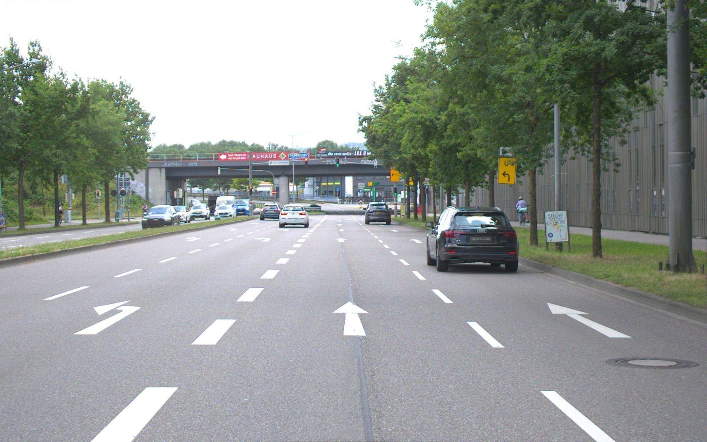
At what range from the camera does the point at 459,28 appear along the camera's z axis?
40.8 metres

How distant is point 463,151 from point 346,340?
47.2 m

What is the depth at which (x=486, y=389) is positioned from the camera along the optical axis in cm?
1035

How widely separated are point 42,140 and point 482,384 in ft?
232

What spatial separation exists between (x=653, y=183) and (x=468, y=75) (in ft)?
53.2

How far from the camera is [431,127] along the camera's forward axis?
59562 mm

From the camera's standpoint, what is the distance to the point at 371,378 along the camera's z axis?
11.0 meters

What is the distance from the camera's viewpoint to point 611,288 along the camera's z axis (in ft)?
73.4

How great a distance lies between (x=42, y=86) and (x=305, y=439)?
73.8 m

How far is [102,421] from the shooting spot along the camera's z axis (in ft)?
28.5

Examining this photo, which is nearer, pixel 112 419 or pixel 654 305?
pixel 112 419

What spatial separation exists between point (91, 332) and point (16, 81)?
5793 cm

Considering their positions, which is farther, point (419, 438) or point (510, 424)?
point (510, 424)

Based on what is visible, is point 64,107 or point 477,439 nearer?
point 477,439

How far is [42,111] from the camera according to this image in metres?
77.4

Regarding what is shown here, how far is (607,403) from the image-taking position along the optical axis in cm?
959

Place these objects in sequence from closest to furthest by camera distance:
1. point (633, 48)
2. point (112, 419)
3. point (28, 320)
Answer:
point (112, 419), point (28, 320), point (633, 48)

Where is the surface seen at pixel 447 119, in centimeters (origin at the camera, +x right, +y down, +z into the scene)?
(453, -452, 5933)

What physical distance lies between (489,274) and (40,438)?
18982 mm

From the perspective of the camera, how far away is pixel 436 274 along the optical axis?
26.6 metres

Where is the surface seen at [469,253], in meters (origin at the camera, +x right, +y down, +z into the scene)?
(2.45, 0.75, 26.16)

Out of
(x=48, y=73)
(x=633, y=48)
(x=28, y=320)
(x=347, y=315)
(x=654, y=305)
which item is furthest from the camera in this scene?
(x=48, y=73)

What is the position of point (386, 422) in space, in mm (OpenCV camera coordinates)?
(239, 1405, 8657)
